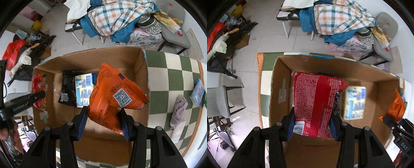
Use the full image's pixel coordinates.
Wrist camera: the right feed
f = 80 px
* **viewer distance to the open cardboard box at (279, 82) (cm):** 13.8
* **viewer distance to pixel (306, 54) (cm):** 11.1
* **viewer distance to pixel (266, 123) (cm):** 21.7
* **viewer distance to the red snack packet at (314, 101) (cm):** 8.9
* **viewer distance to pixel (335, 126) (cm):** 7.5
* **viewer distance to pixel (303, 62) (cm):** 13.6
